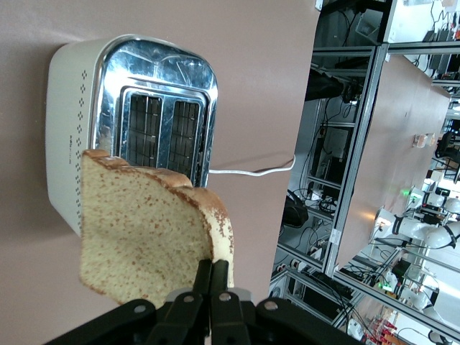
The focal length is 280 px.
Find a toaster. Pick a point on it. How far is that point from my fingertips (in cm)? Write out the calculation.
Where the fingertips would meet: at (213, 274), depth ≈ 16.4 cm
Toaster: at (131, 96), depth ≈ 27.1 cm
Forward = object depth - fingertip depth = 27.1 - 16.4 = 10.7 cm
Right of the fingertips ≈ -8.7 cm
Down from the fingertips ≈ -13.5 cm
Total distance = √(forward² + right² + down²) = √(10.7² + (-8.7)² + (-13.5)²) = 19.3 cm
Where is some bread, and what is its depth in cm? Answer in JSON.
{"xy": [151, 226], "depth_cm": 17.7}
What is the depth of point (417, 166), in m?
2.582
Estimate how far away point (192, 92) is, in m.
0.320
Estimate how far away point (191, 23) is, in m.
0.501
